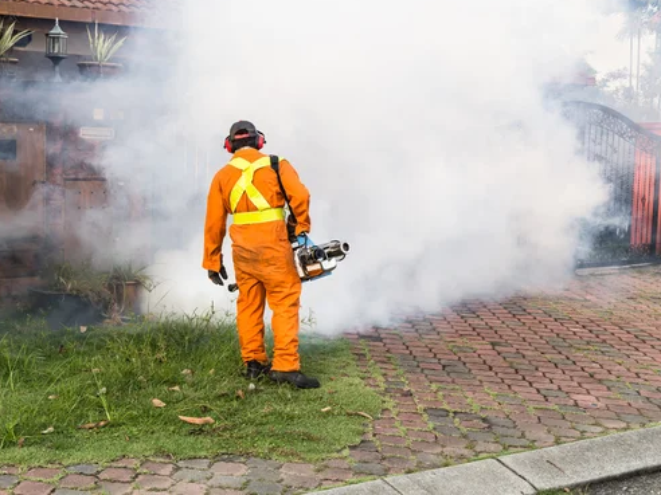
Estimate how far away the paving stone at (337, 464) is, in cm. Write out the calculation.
Endpoints: (320, 464), (350, 464)
Actual size ~ 13.5 cm
Apparent size = 350 - 320 = 30 px
Focal length ~ 890 px
Depth = focal length * actual size / apparent size = 890 * 13.5 / 30 = 400.5 cm
